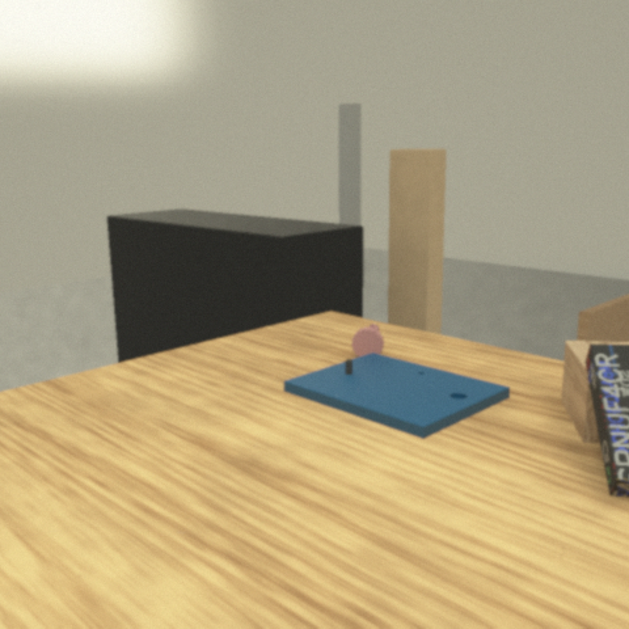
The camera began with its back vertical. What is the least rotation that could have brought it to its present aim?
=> 13°
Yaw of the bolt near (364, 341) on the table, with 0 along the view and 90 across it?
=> 11°
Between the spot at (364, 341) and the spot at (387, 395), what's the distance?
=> 11.9 centimetres
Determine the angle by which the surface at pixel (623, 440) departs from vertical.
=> 57°
